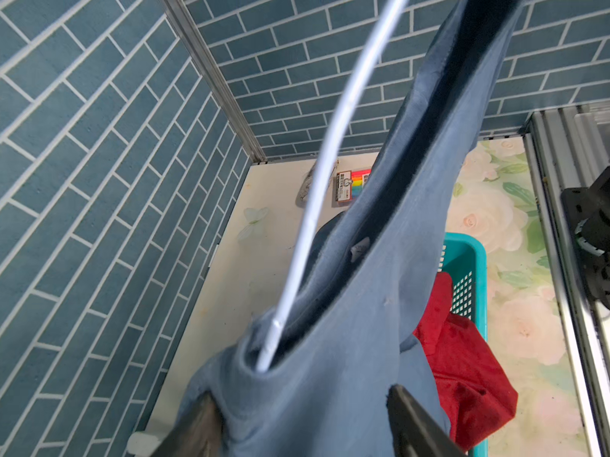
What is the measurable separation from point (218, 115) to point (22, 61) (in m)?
0.399

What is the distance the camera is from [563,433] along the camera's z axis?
0.320 meters

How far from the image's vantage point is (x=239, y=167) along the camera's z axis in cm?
81.7

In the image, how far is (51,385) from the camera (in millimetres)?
372

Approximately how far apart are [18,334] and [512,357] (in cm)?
71.3

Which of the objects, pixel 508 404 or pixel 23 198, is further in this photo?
pixel 23 198

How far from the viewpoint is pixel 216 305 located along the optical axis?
59.6cm

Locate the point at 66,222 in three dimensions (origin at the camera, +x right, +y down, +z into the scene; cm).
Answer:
(-37.5, -0.8, 40.3)

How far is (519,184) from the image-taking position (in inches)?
20.55

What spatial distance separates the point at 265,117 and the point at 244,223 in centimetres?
29.2

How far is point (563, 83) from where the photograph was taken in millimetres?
531

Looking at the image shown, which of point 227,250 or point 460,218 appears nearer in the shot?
point 460,218

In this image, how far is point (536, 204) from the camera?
49.1 cm

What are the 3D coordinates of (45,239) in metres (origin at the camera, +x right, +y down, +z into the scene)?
(-0.385, 0.015, 0.377)

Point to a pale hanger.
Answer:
(305,237)

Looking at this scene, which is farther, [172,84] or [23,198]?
[172,84]

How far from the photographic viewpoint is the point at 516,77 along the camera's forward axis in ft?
1.775

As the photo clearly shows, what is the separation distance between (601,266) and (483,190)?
0.694 feet
